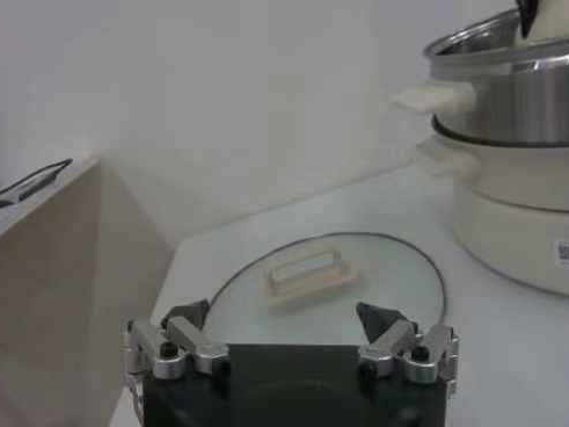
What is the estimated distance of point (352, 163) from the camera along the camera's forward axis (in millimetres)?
692

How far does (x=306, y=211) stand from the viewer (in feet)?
2.150

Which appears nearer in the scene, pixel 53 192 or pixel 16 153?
pixel 53 192

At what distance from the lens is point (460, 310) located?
36.7 cm

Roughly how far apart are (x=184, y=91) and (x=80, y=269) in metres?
0.420

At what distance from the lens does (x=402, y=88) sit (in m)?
0.642

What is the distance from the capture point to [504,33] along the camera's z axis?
0.433 metres

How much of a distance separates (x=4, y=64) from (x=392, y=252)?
2.173ft

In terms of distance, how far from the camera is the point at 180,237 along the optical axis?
73.6 centimetres

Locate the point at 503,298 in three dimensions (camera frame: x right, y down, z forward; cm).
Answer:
(20.5, 8.0, 36.3)

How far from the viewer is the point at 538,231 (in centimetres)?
32.3

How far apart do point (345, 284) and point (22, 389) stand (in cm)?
87.5

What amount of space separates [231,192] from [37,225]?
1.240 ft

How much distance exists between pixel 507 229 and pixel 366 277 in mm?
158

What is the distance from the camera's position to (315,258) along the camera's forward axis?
1.384 ft

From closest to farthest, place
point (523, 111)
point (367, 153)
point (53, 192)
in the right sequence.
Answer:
point (523, 111) < point (53, 192) < point (367, 153)

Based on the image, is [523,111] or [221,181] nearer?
[523,111]

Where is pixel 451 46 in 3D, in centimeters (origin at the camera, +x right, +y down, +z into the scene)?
(18.0, -18.0, 41.9)

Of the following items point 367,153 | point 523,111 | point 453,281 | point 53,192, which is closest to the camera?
point 523,111

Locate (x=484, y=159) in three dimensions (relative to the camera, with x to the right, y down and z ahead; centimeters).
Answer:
(17.0, -4.6, 33.0)

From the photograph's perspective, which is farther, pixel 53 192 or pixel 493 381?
pixel 53 192

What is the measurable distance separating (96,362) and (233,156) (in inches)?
23.09

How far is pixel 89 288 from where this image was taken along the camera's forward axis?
2.525 ft
